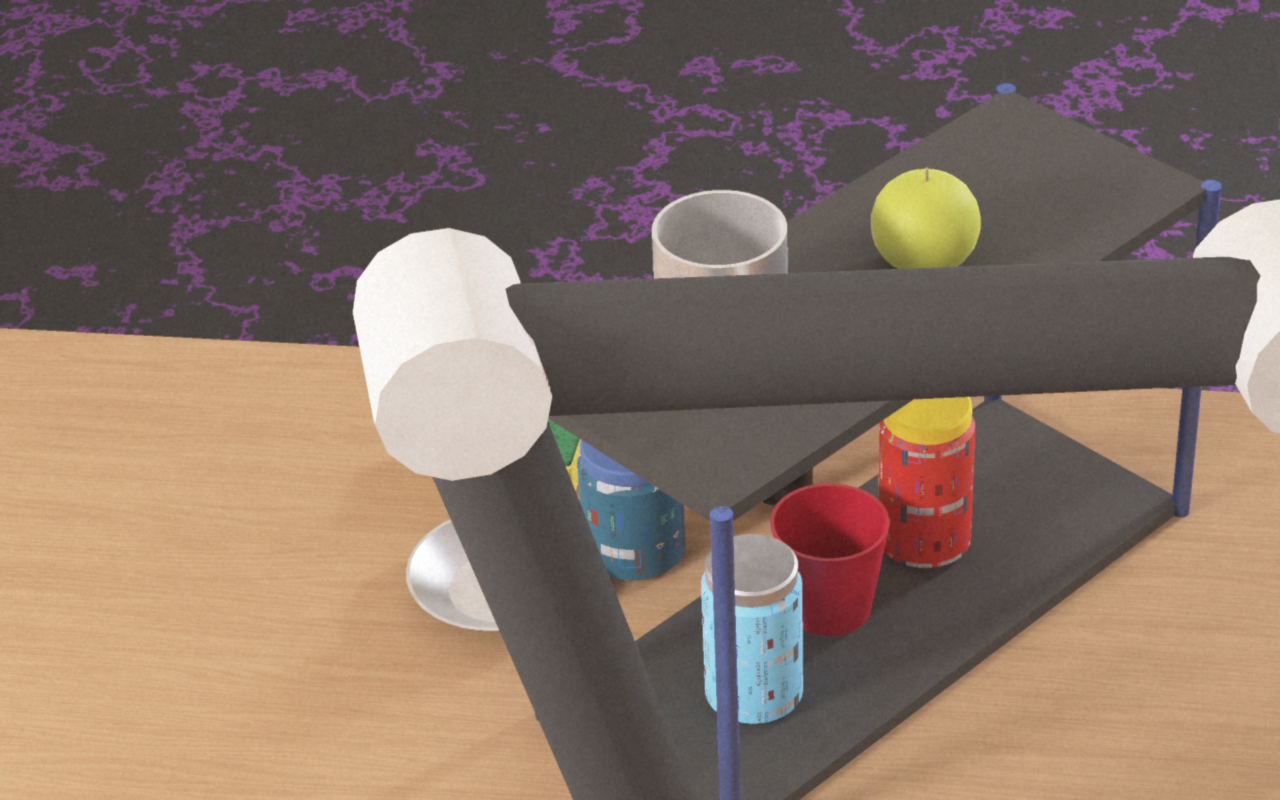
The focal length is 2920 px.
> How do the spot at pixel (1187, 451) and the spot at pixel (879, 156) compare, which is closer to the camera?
The spot at pixel (1187, 451).
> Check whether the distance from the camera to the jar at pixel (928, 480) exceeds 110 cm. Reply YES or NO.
YES.
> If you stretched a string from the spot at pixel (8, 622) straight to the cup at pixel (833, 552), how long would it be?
65 cm.
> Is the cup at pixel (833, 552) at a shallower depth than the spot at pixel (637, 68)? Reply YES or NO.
YES.
